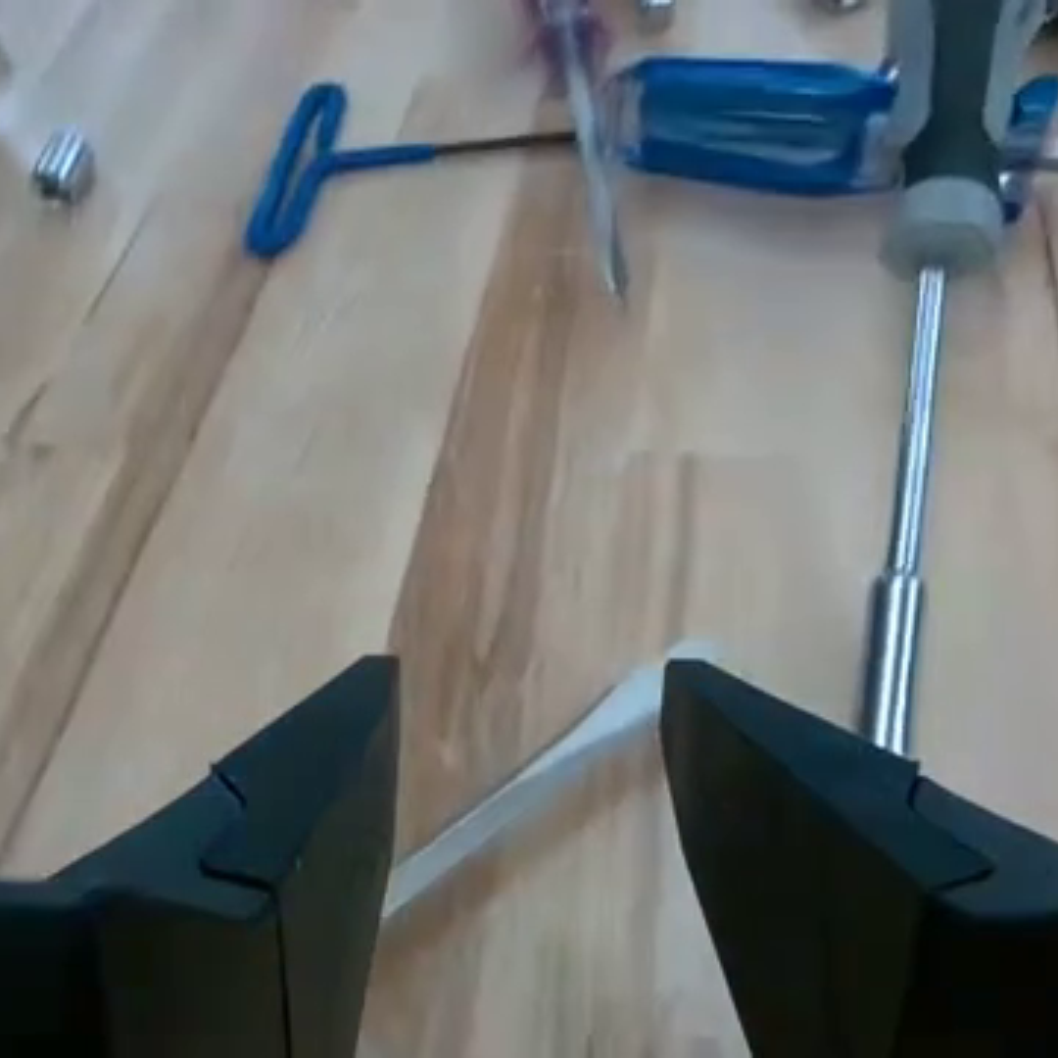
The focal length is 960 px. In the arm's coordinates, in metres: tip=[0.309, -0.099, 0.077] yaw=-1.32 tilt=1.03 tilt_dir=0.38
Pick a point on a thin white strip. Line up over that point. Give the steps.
Thin white strip: at (553, 771)
Going straight down, the gripper lands at: (589, 900)
Gap right in the picture ≈ -0.004 m
Gap up in the picture ≈ 0.024 m
Picture right, in the arm's axes = (cos(yaw), sin(yaw)) = (cos(-1.32), sin(-1.32)) = (0.248, -0.969)
Picture up, in the arm's axes = (-sin(yaw), cos(yaw)) = (0.969, 0.248)
Move = gap right * picture right + gap up * picture up = -0.004 * (0.248, -0.969) + 0.024 * (0.969, 0.248) = (0.022, 0.010) m
Goal = tip + move = (0.309, -0.099) + (0.022, 0.010) = (0.331, -0.089) m
Length of the move = sqrt(0.022^2 + 0.010^2) = 0.024 m
Lined up to begin with (within 0.02 m)? 0.024 >= 0.02, so no
